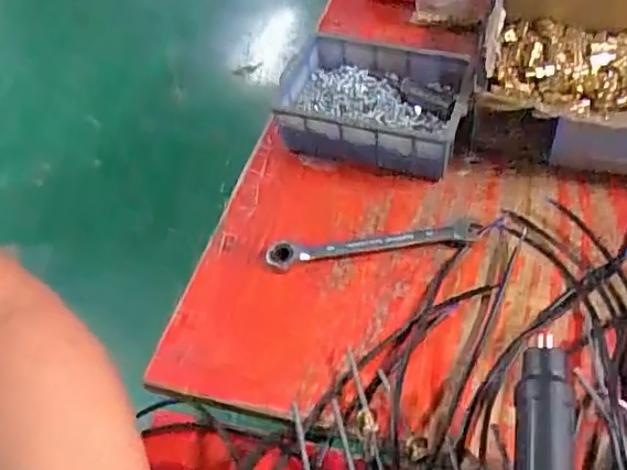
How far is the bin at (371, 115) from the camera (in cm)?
52.7
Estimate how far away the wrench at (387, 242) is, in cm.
46.5
